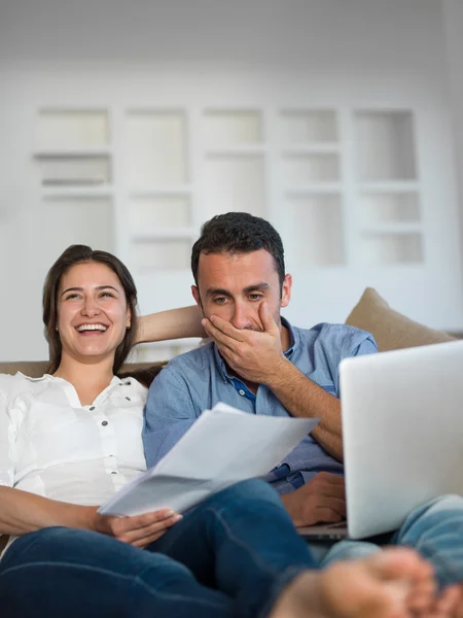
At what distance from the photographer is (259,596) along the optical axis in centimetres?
108

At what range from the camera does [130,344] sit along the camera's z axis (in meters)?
2.33

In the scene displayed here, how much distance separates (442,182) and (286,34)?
1318 millimetres

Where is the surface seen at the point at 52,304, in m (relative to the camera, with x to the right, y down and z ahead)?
(-0.48, -0.01, 2.24)

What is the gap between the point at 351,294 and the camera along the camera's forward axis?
187 inches

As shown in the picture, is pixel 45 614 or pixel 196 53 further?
pixel 196 53

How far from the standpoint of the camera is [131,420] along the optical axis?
79.4 inches

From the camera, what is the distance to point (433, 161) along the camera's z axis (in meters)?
5.10

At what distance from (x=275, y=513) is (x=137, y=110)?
12.7 feet

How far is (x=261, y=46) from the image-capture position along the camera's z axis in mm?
5098

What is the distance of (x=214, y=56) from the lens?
4.98 meters

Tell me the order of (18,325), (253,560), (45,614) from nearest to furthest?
1. (253,560)
2. (45,614)
3. (18,325)

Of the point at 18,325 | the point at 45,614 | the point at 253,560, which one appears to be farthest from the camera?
the point at 18,325

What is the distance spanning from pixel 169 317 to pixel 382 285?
2.52m

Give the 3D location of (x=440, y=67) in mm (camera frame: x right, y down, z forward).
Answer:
(1311, -1511, 5258)

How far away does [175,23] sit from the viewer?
502 centimetres

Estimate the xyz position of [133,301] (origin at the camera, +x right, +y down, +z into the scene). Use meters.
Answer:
(-0.27, -0.02, 2.32)

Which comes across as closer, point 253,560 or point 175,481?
point 253,560

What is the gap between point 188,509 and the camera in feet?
5.32

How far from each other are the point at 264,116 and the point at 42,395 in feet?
10.8

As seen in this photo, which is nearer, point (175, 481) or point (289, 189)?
point (175, 481)

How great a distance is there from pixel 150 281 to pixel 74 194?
69 centimetres

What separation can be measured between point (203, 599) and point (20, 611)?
42cm
